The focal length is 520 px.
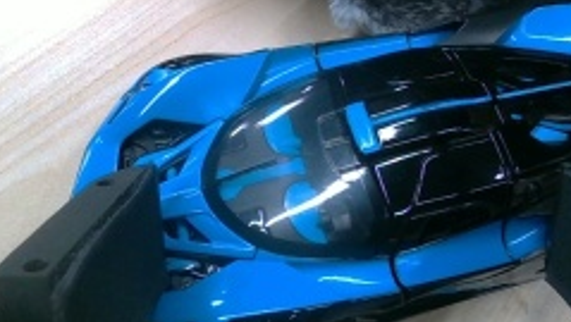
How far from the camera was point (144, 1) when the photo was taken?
0.537 ft

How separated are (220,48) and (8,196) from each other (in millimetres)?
70

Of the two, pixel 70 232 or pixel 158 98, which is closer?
pixel 70 232

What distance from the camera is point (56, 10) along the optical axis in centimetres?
16.0

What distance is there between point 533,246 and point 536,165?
1.7 centimetres

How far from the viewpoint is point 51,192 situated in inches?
5.23

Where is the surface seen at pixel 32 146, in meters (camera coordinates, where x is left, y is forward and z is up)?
(0.066, 0.138, 0.004)

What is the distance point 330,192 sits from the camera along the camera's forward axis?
104 millimetres

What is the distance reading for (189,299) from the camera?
8.7 centimetres

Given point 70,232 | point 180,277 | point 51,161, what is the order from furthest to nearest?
point 51,161
point 180,277
point 70,232

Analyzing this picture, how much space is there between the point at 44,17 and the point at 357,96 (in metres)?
0.104

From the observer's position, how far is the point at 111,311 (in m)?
0.073

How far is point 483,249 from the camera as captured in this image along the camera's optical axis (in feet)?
0.342

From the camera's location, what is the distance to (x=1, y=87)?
14.7 cm

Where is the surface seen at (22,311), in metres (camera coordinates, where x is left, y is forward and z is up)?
(0.031, 0.062, -0.018)

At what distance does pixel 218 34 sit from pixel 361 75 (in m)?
0.060

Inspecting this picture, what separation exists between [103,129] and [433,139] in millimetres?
66

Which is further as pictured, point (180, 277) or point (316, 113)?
point (316, 113)

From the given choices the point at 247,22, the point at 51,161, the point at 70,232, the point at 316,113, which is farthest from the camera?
the point at 247,22

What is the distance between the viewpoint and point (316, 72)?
120mm

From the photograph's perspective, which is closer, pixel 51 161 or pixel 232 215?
pixel 232 215

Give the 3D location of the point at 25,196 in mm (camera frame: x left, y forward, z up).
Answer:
(65, 132, -9)
